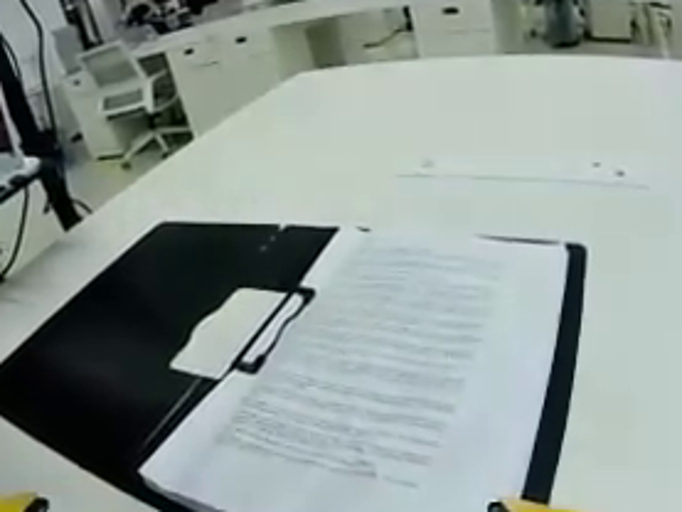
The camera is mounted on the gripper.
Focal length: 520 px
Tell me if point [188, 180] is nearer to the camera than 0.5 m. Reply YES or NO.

NO

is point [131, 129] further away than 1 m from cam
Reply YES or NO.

YES

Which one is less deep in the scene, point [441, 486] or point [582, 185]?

point [441, 486]

